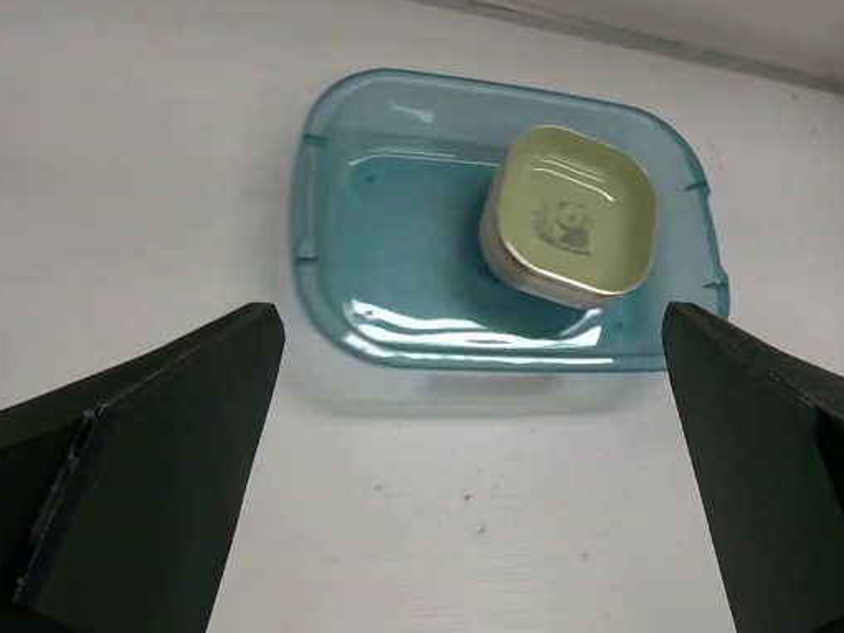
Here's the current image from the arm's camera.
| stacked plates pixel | Not in frame |
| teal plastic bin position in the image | x=388, y=225 |
